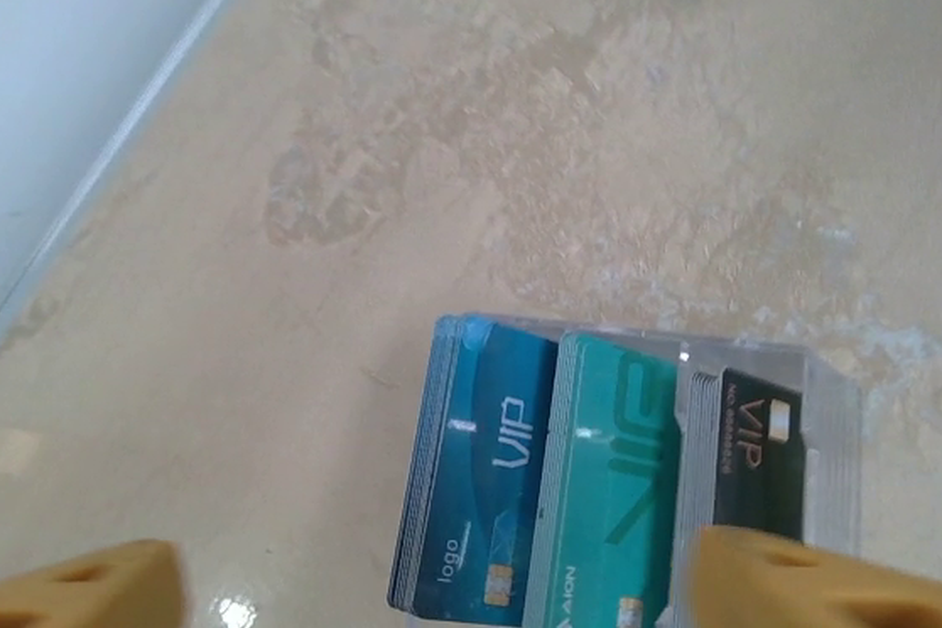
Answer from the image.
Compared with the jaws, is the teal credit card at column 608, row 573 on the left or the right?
Right.
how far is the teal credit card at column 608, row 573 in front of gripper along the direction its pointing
6.4 cm.
